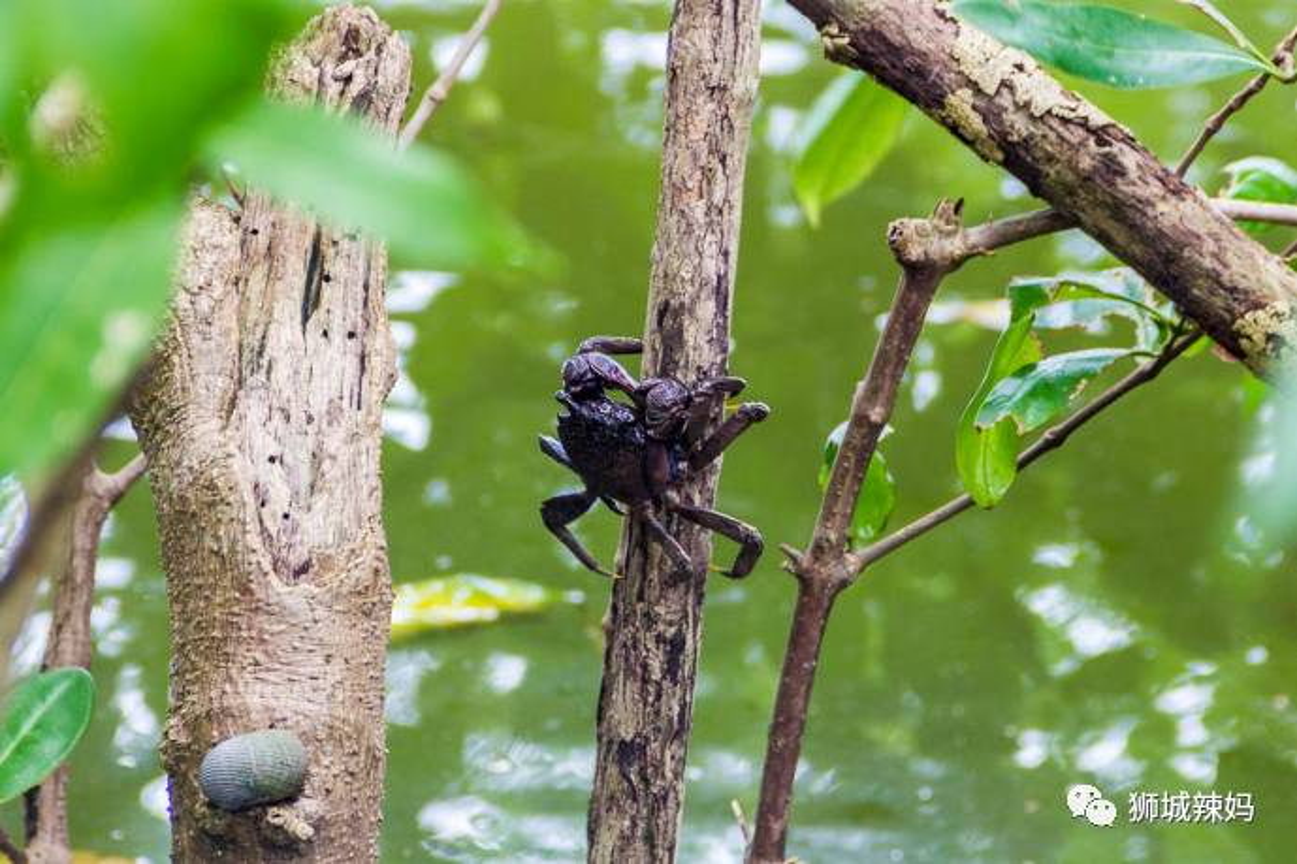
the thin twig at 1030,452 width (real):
0.003 m.
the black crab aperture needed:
0.057 m.
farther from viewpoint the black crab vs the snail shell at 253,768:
The black crab.
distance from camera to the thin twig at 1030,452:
0.560 m.
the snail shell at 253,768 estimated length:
0.023 m.
